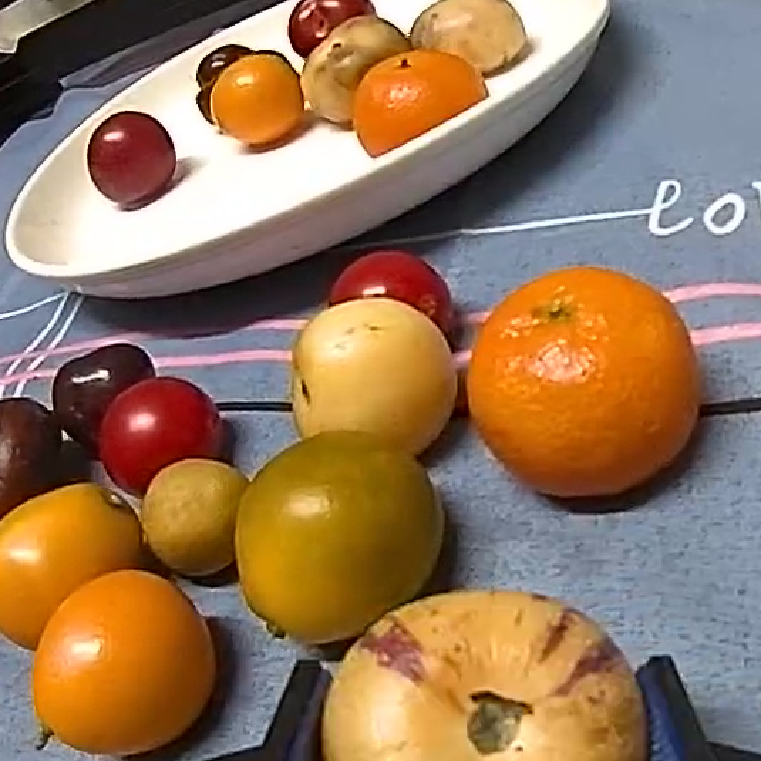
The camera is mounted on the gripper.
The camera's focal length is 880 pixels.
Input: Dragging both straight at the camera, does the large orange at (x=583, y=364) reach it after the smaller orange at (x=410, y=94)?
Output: no
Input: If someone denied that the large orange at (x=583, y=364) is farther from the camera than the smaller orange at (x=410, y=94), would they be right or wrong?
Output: right
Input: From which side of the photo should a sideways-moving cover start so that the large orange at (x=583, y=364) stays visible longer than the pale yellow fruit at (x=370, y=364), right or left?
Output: left
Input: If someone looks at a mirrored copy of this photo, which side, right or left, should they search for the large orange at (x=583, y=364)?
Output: left
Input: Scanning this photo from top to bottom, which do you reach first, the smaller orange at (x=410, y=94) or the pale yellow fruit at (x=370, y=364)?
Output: the smaller orange
